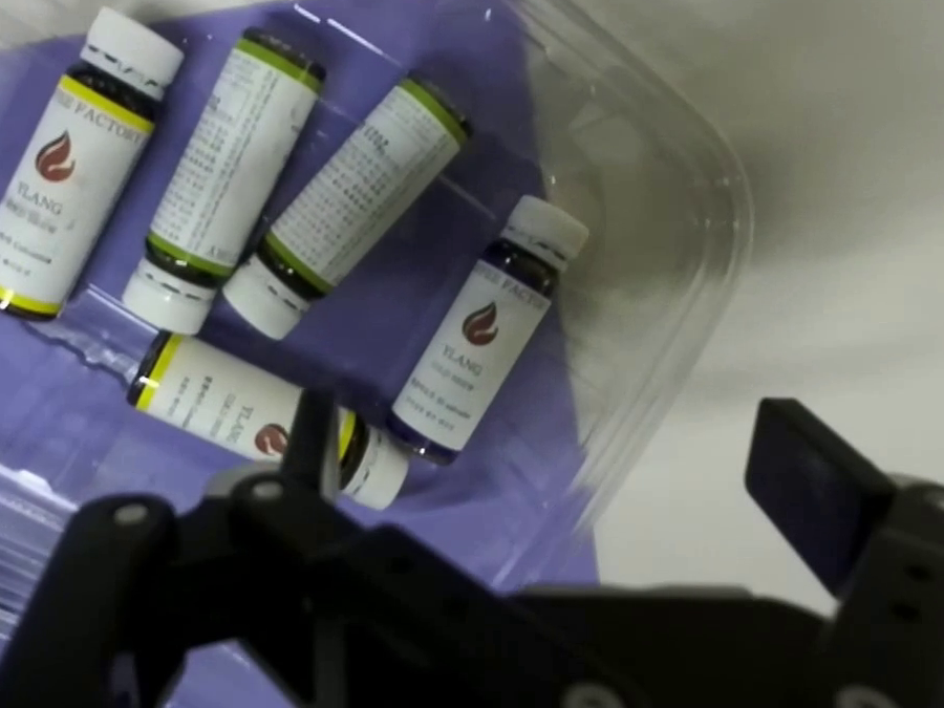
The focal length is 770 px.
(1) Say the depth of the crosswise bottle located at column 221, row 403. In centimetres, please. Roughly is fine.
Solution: Looks like 20 cm.
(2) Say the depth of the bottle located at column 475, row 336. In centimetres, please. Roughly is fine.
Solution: Looks like 21 cm.
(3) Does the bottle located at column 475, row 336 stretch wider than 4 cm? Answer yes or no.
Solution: no
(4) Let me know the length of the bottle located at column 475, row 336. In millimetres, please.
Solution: I'd guess 79 mm.
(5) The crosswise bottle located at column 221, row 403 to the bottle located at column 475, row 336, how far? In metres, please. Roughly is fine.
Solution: Best guess: 0.07 m.
